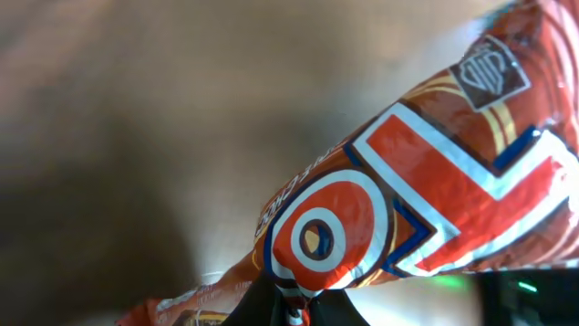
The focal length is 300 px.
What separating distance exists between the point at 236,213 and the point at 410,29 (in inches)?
11.81

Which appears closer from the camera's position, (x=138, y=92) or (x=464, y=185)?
(x=464, y=185)

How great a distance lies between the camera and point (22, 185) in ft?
0.326

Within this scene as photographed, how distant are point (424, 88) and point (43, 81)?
0.131 meters

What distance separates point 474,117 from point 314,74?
0.497ft

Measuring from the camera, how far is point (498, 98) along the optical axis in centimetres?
6.6

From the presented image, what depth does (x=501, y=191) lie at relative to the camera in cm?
6.5

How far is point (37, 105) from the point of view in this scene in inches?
4.23

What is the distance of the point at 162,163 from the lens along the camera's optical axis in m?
0.130

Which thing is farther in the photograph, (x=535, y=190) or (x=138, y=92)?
(x=138, y=92)

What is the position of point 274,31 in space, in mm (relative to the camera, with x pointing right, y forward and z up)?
(-10, 193, 86)

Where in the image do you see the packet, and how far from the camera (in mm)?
(408, 199), 68 mm

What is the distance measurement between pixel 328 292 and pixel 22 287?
0.323 feet

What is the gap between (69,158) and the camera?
11.0 centimetres

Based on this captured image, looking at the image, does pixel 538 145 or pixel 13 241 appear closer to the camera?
pixel 538 145

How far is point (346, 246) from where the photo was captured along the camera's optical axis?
6.9cm

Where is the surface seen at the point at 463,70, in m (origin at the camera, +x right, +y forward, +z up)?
(0.042, 0.070, 0.022)

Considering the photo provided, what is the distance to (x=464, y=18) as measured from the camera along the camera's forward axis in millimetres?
474
